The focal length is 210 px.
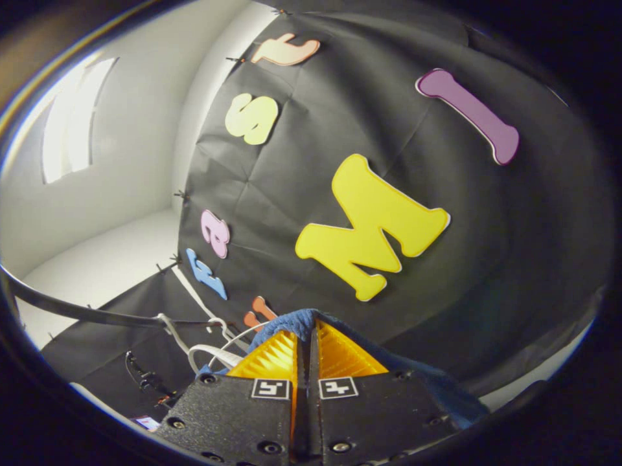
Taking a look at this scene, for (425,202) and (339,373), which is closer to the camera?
(339,373)

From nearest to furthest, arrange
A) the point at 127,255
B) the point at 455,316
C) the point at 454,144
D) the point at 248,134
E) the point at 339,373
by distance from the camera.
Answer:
the point at 339,373, the point at 454,144, the point at 455,316, the point at 248,134, the point at 127,255

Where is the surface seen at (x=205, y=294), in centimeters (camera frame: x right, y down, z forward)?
(-57.3, 37.4, 97.4)

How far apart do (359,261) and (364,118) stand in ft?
1.382

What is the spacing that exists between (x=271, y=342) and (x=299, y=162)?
0.554m

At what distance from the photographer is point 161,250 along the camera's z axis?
5.463 ft

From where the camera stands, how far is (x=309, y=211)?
1.930ft

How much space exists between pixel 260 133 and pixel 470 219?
67.9 centimetres

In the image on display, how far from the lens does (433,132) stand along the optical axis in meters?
0.359

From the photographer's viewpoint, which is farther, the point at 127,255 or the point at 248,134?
the point at 127,255

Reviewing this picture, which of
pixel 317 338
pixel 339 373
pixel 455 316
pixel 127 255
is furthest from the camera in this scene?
pixel 127 255

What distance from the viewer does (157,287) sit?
1.014 m

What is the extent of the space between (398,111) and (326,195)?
31.9 centimetres

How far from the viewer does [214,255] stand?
0.894 metres

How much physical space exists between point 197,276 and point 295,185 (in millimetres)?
808

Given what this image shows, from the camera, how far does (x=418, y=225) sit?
435 millimetres

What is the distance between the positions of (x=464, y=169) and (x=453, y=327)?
1.556 feet

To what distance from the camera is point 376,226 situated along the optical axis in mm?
486

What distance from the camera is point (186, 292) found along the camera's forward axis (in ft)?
3.255

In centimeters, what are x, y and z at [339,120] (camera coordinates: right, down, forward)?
(7.6, -33.6, 47.0)

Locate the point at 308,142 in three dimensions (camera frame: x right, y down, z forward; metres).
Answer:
(-0.007, -0.294, 0.538)

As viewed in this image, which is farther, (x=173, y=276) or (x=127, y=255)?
(x=127, y=255)

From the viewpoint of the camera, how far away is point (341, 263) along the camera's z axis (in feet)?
1.832
